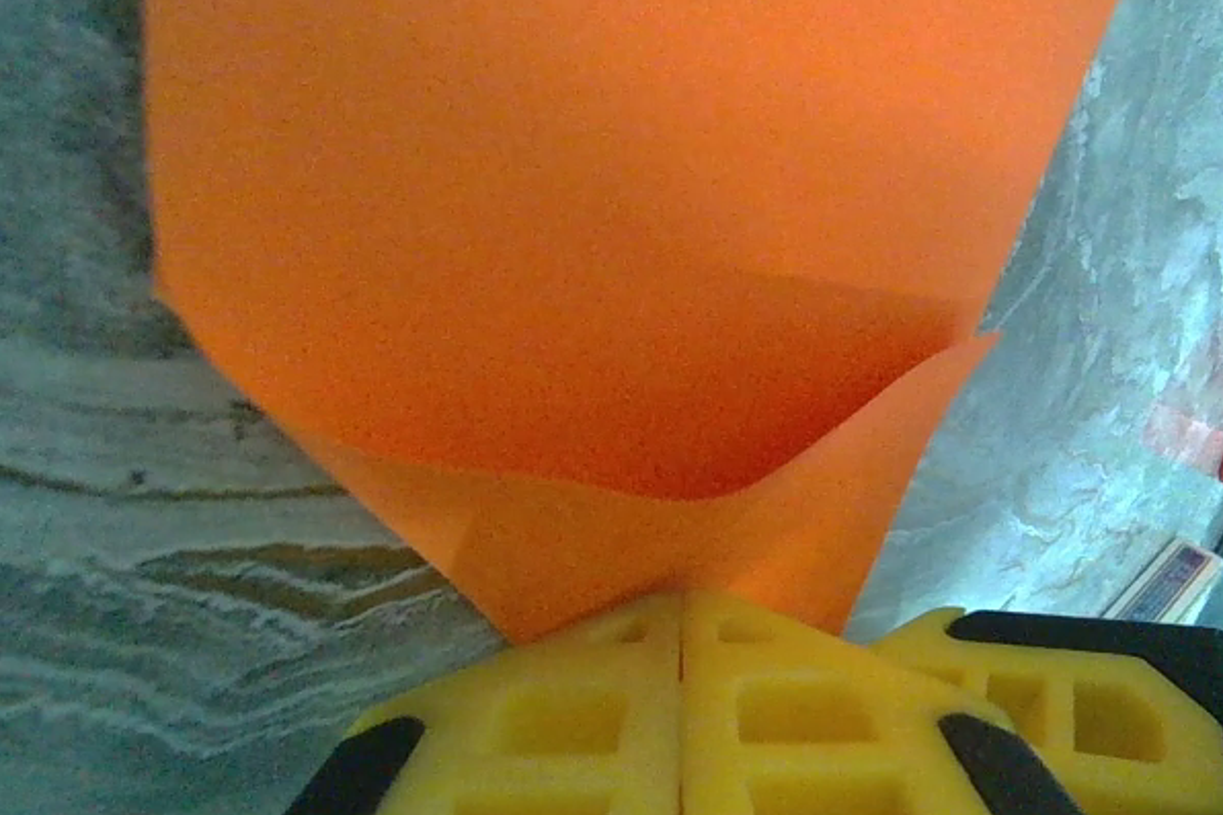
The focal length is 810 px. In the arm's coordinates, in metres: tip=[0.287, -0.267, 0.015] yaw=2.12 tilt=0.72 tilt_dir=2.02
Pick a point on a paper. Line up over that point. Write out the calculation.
Paper: at (614, 189)
Going straight down, the gripper lands at: (667, 628)
Offset right in the picture ≈ -0.007 m
Offset up in the picture ≈ 0.056 m
Picture right, in the arm's axes = (cos(yaw), sin(yaw)) = (cos(2.12), sin(2.12)) = (-0.522, 0.853)
Picture up, in the arm's axes = (-sin(yaw), cos(yaw)) = (-0.853, -0.522)
Move = offset right × picture right + offset up × picture up = -0.007 × (-0.522, 0.853) + 0.056 × (-0.853, -0.522) = (-0.044, -0.035) m
Goal = tip + move = (0.287, -0.267) + (-0.044, -0.035) = (0.243, -0.302) m
Length of the move = √((-0.044)² + (-0.035)²) = 0.056 m
Already lined up (within 0.02 m)? 0.056 ≥ 0.02, so no
